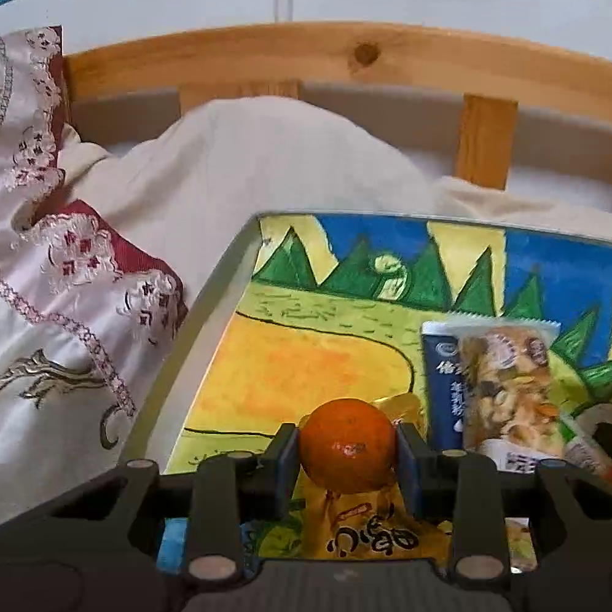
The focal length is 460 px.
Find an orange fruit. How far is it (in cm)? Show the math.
Location: (348, 437)
Edge pixels: (347, 398), (347, 493)
Size in the image = 493 - 398 = 95 px
Real size: about 3.1 cm
Depth = focal length * real size / size in the image = 460 * 3.1 / 95 = 15.0 cm
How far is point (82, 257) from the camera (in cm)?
24.5
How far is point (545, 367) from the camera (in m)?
0.198
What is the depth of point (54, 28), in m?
0.326
